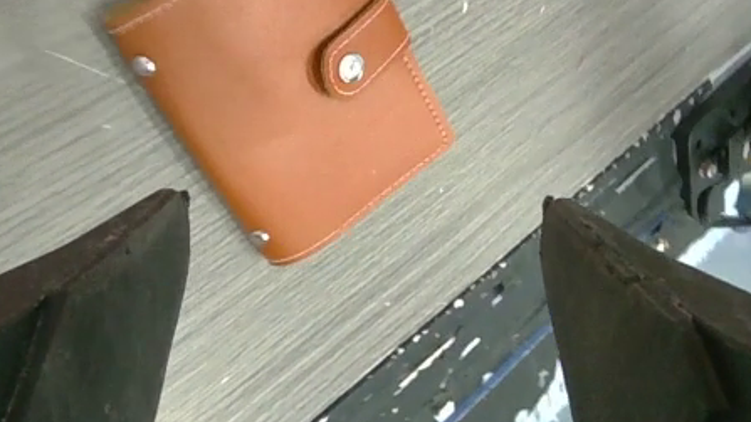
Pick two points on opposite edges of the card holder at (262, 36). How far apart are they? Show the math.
Real size ≈ 8.2 cm
Edge pixels: (187, 147), (397, 11)
Size in pixels = √((397 − 187)² + (147 − 11)²) = 250 px
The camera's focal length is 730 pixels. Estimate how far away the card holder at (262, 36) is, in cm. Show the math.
Distance = focal length × real size / size in pixels = 730 × 8.2 / 250 = 23.9 cm
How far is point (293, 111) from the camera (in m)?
0.233
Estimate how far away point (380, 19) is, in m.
0.241
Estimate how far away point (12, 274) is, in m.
0.097
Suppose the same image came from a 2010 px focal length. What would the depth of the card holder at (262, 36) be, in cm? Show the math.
Distance = focal length × real size / size in pixels = 2010 × 8.2 / 250 = 65.9 cm
